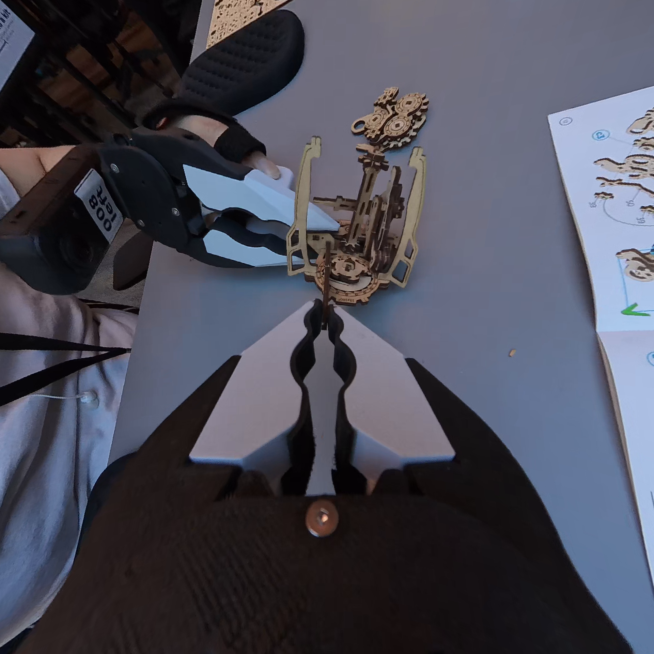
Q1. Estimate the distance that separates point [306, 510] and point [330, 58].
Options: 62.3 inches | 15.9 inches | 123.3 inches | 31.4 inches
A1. 15.9 inches

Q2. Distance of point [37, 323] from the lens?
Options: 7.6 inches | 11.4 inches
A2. 11.4 inches

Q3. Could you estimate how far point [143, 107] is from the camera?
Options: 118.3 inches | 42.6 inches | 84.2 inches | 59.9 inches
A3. 84.2 inches

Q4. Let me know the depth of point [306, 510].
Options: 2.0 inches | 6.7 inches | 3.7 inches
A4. 2.0 inches

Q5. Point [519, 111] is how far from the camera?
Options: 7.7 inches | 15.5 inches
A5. 7.7 inches

